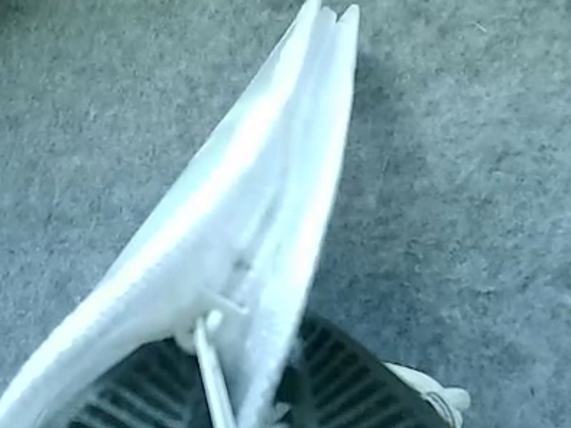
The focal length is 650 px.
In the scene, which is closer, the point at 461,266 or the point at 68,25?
the point at 461,266

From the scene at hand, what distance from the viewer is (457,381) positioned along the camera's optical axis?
0.235m

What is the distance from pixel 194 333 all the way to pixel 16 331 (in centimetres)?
31.9

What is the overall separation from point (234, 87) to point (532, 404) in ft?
0.649

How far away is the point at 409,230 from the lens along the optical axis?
0.256m

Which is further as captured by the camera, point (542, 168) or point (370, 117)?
point (370, 117)

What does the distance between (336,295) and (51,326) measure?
0.191 m

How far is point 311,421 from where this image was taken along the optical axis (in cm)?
10.0

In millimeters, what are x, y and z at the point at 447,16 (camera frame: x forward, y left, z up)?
(262, -66, 80)

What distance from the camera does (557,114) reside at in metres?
0.230

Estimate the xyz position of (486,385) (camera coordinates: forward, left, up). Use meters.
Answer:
(0.228, -0.070, -0.060)

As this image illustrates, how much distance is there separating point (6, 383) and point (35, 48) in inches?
8.45

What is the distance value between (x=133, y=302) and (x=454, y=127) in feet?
0.572

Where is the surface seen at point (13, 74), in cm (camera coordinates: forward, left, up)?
(44.5, 18.5, 9.5)

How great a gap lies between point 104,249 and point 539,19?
248 millimetres

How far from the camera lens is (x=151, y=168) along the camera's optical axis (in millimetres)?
352

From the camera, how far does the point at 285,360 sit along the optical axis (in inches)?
4.50

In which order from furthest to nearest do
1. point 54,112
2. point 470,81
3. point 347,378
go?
point 54,112 → point 470,81 → point 347,378

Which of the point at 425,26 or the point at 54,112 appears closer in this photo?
the point at 425,26

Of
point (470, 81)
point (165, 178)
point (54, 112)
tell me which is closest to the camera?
point (470, 81)

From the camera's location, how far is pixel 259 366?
114 millimetres

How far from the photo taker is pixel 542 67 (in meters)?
0.236

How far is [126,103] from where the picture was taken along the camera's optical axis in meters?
0.372
